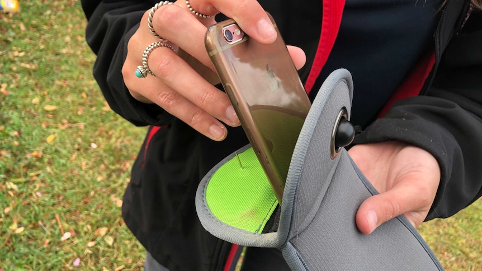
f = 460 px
the depth at the smartphone at 261,94 in mm? About 266 mm from the camera.
I'm curious how long the twisted band ring at 145,56 is. [mm] I'd guess 26 mm.
